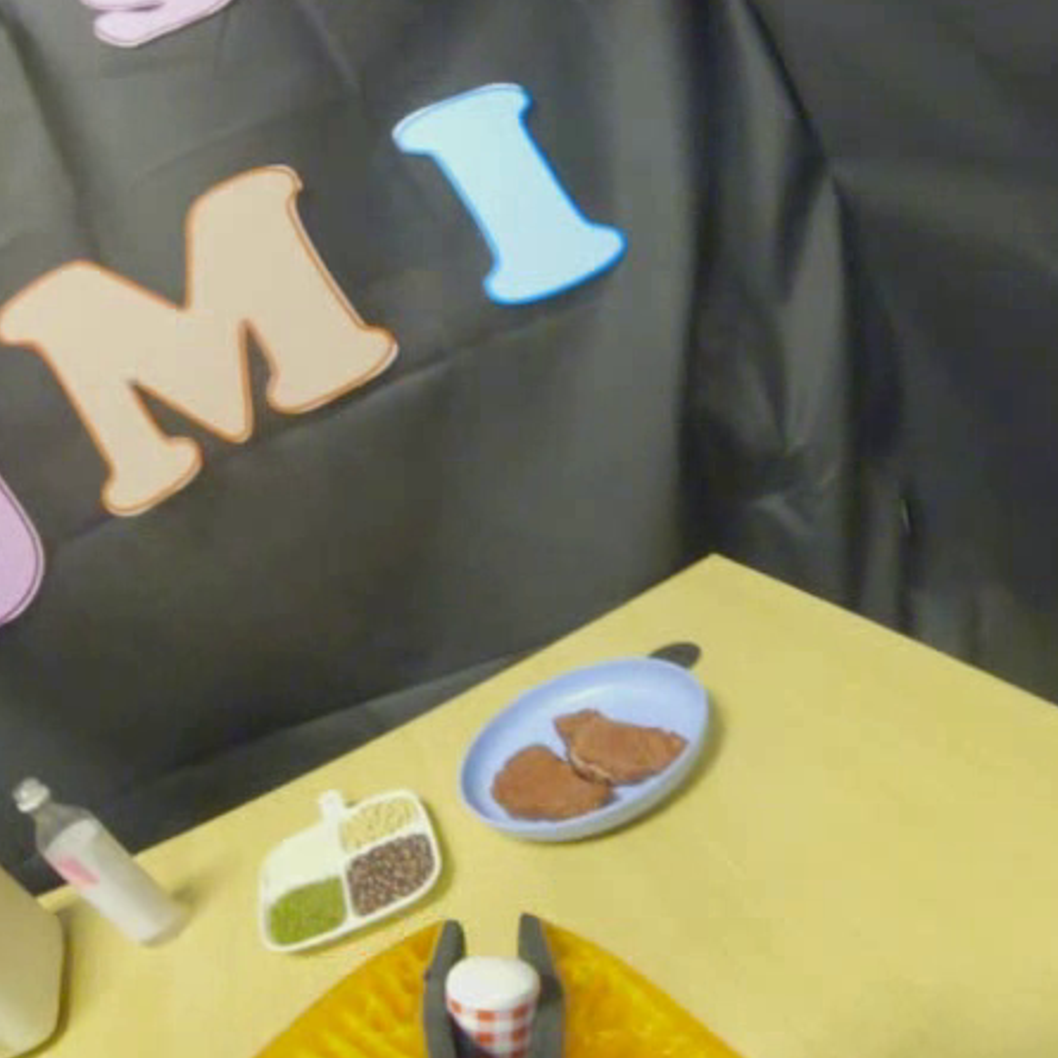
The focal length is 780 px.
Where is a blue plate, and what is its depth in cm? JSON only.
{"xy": [643, 693], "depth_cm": 62.4}
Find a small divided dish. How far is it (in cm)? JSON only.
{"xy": [348, 871], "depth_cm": 57.6}
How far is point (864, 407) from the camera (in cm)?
92.4
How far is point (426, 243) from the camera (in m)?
0.80
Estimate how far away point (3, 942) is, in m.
0.55
